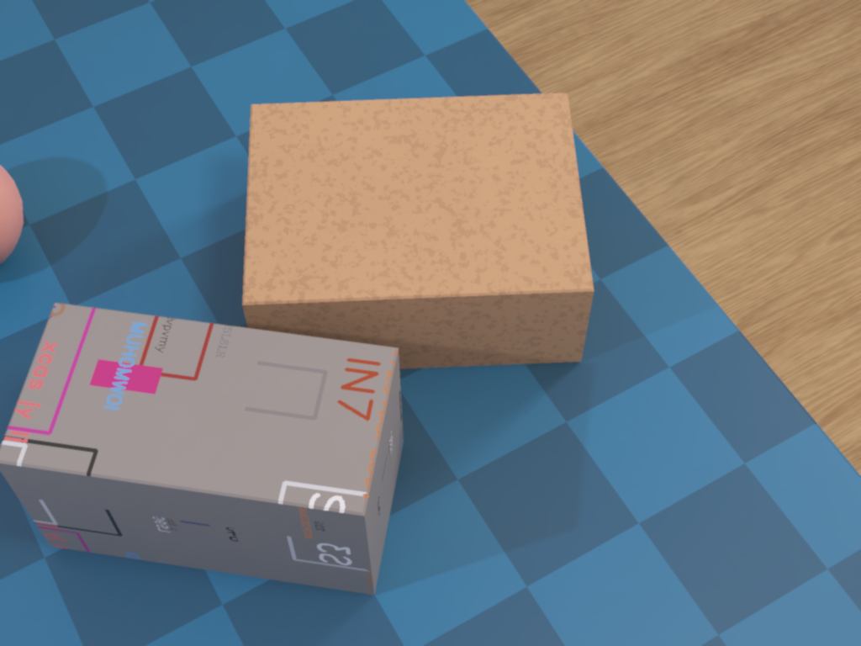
- Tell me the distance between the camera and the box @ column 209, row 446.
- The depth is 16.8 in.
- does the spot at column 536, row 96 exceed 49 in in distance from the camera
(Y/N)
- N
- Is the spot at column 280, row 440 nearer the camera than the spot at column 588, row 209, or is it the reverse?
- The spot at column 280, row 440 is closer.
- Give the depth of the spot at column 269, row 416 relative to the camera.
- 17.1 in.
- Tell me whether the spot at column 400, row 94 is closer to the camera than the spot at column 173, row 550. (Y/N)
- N
- What is the depth value of the spot at column 229, row 426?
- Looks like 17.0 in.
